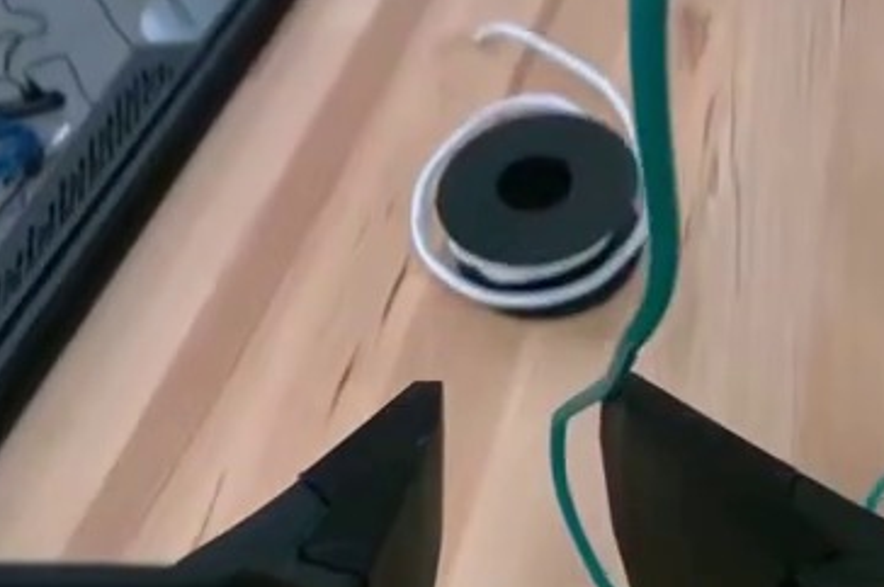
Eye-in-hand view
* **the black spool at (537,185) horizontal offset from tool tip (cm; count right as positive):** 1.8
* **fingertip plane to the black spool at (537,185) (cm):** 17.0
